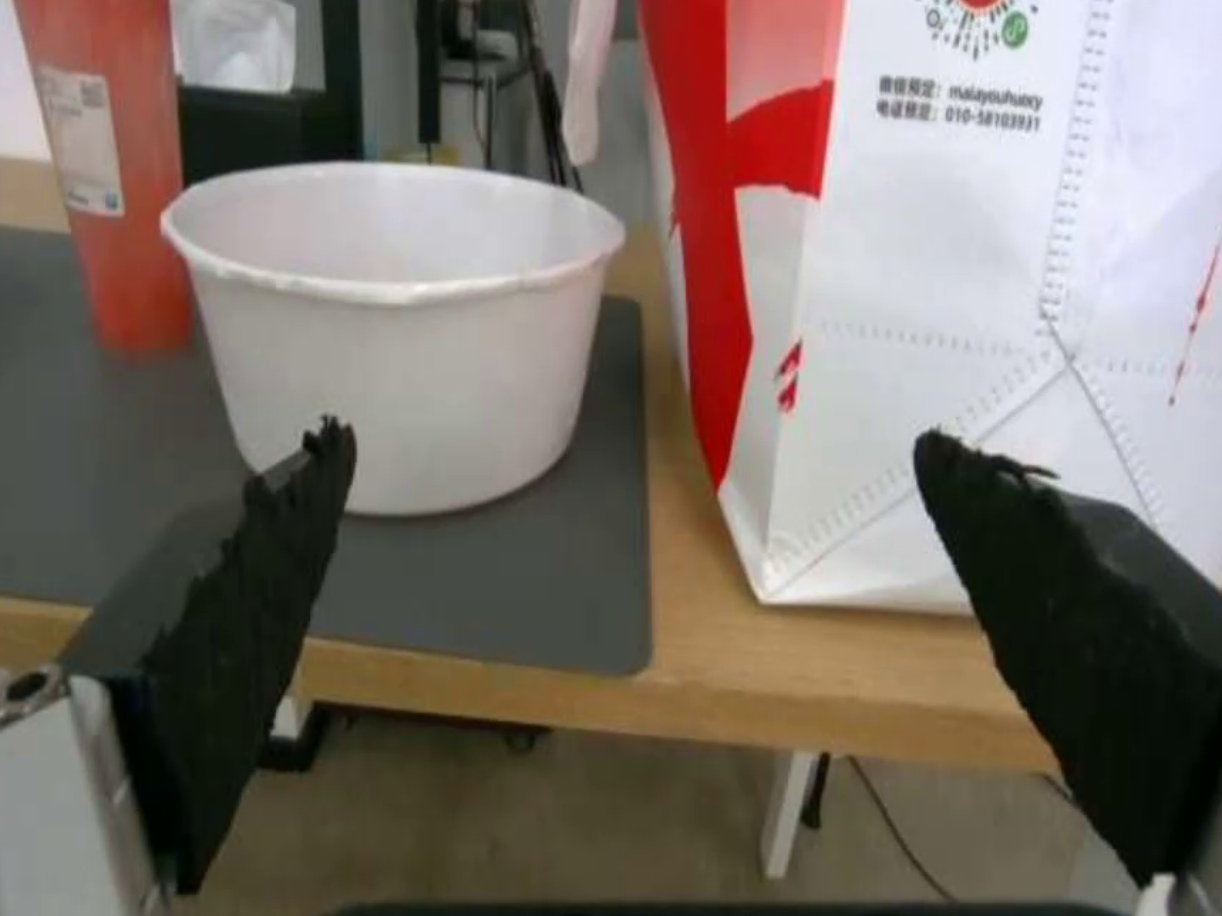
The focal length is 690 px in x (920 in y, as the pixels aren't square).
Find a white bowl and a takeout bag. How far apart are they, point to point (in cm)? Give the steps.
White bowl: pixel (414, 303), depth ≈ 27.3 cm
Takeout bag: pixel (960, 168), depth ≈ 25.0 cm
Offset across the image ≈ 20.7 cm
Depth offset = 27.3 - 25.0 = 2.3 cm
Total distance = √(offset across the image² + depth offset²) = √(20.7² + 2.3²) = 20.8 cm
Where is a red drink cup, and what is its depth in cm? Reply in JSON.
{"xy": [93, 4], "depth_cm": 37.1}
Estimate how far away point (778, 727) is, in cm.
28.0
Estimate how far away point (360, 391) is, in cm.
29.4
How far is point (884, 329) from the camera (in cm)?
26.7
